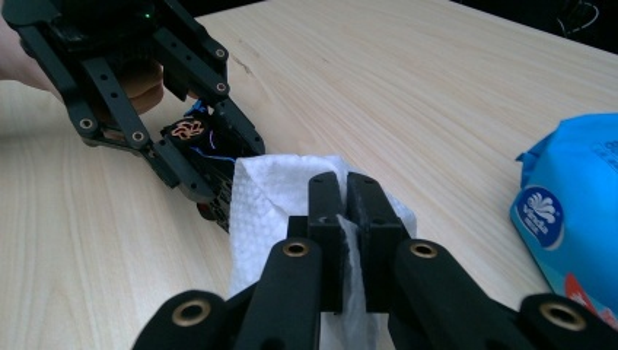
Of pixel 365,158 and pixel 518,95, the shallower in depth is pixel 365,158.
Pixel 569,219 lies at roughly 144 millimetres from the camera.
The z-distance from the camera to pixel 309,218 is 78 millimetres.
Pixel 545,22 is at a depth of 1301 millimetres.
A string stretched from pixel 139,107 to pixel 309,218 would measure 191 millimetres.
